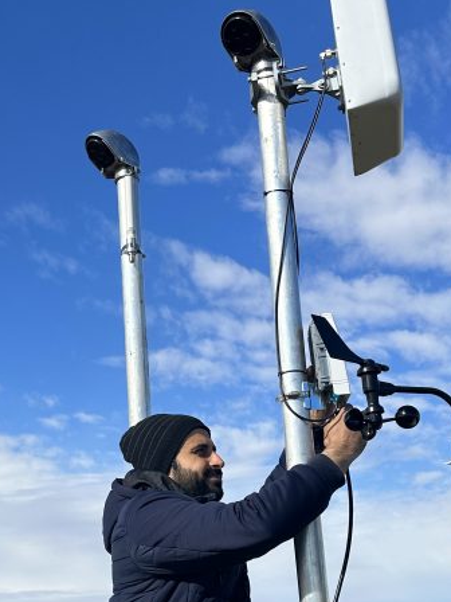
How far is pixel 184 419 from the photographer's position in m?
3.37

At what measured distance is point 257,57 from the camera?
3704 mm

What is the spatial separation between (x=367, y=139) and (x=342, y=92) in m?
0.20

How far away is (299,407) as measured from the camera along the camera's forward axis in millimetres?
3272

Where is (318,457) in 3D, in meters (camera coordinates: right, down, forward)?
(0.27, 0.46, 2.85)

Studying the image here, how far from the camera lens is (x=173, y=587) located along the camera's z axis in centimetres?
289

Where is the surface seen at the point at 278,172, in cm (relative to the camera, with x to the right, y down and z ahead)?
(18, -45, 359)

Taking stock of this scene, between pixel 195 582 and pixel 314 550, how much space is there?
0.47 metres

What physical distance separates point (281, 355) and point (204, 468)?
1.56ft

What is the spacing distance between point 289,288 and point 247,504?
0.98 meters

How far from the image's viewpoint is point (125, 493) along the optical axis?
315 centimetres

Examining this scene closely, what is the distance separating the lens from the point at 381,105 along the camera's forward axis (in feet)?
11.7

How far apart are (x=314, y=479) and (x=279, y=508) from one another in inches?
5.9

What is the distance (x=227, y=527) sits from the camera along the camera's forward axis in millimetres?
2718

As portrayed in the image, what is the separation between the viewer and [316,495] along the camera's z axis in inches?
107

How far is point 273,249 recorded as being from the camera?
3.53 m

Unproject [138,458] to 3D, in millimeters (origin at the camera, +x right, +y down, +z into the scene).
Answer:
(-304, 556, 3343)
